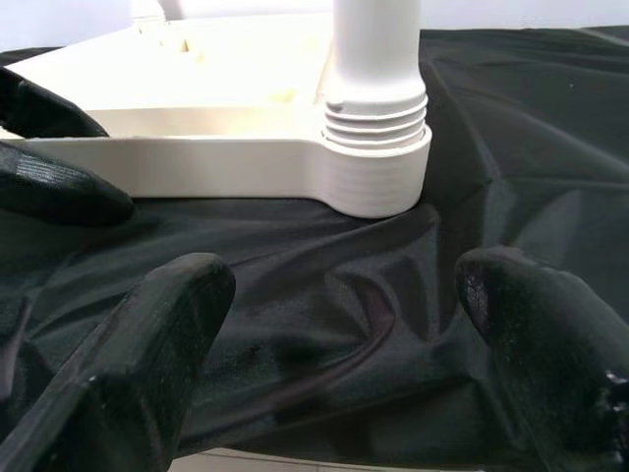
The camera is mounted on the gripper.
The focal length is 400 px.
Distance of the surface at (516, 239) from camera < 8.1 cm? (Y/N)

N

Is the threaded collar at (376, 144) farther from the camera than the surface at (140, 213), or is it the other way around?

the surface at (140, 213)

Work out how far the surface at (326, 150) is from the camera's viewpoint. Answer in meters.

about 0.196 m

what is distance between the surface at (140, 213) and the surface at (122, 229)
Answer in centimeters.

about 1.5 cm

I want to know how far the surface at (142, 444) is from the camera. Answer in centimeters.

about 6.2 cm

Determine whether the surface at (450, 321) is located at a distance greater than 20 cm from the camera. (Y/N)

N

